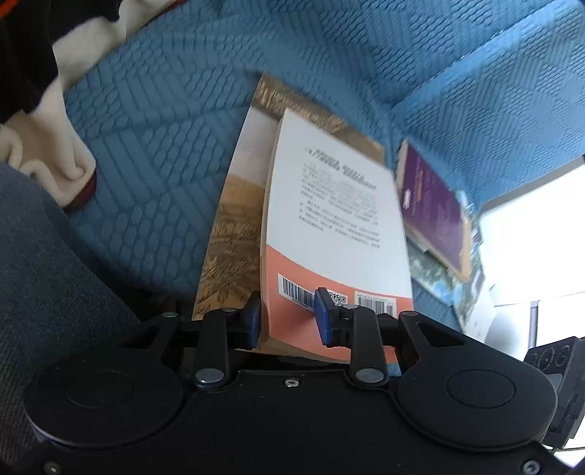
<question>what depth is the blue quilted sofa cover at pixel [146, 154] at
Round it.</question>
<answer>I'd estimate 0.18m.</answer>
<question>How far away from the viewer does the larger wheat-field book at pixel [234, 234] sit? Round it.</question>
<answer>It's roughly 0.20m from the lens.</answer>
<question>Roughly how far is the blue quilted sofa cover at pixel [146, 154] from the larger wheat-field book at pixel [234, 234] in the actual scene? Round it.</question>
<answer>approx 0.09m</answer>
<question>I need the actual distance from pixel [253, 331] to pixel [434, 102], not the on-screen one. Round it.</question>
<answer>Estimated: 0.42m.</answer>
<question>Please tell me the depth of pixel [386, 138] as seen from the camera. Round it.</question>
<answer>It's roughly 0.37m from the lens.</answer>
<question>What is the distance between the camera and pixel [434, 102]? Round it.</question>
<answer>Pixel [434, 102] sits about 0.35m away.</answer>
